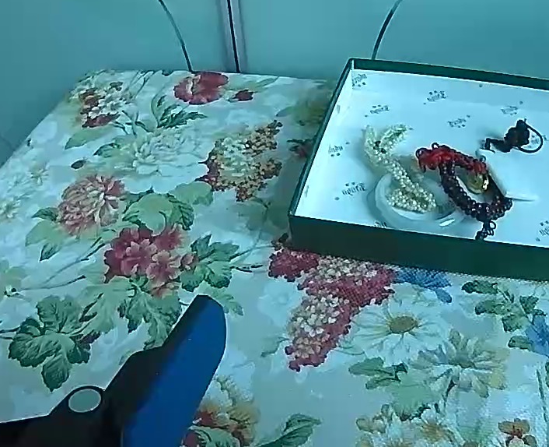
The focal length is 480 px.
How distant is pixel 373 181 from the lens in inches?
14.33

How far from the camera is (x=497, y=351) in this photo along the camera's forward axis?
0.254 metres

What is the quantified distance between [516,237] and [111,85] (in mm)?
454

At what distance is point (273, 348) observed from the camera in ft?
0.923

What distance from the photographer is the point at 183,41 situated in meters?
0.544

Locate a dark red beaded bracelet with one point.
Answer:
(472,191)

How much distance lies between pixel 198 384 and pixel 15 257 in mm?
320

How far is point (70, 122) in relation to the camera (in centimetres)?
47.7

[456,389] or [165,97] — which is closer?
[456,389]

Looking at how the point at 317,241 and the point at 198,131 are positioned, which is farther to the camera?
the point at 198,131

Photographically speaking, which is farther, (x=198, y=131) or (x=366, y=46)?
(x=366, y=46)

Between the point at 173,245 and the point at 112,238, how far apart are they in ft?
0.179

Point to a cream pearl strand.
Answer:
[392,163]

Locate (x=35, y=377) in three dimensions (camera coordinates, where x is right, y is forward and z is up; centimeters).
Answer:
(-16.7, 28.3, -10.4)

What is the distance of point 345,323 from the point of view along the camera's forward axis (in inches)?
11.24

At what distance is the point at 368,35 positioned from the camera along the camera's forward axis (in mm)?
467

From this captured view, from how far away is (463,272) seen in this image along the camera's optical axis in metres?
0.294

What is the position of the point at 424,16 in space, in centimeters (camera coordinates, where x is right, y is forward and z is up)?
(14.5, 43.0, 20.8)

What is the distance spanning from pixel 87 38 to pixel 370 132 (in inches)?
16.57
